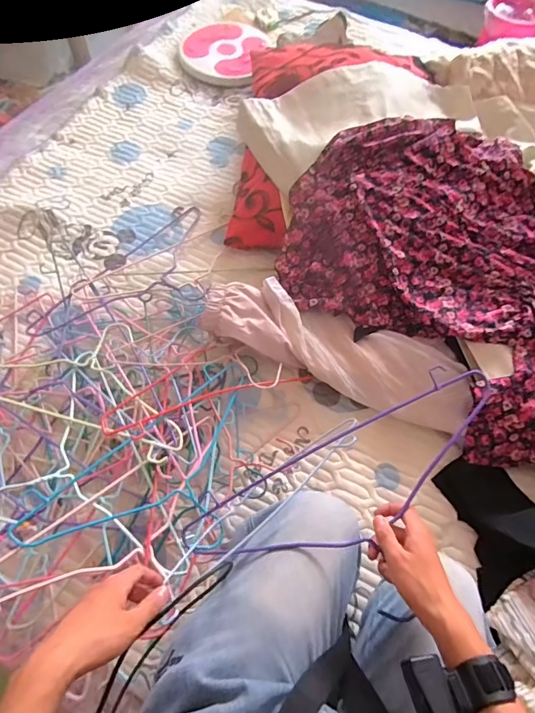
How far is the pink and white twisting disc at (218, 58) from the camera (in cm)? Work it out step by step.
Opposite edges: (179, 45), (268, 45)
Physical size ≈ 25.1 cm
Size in pixels = 268 − 179 = 89 px
Focal length ≈ 440 px
Depth = focal length × physical size ÷ size in pixels = 440 × 25.1 ÷ 89 = 124.1 cm
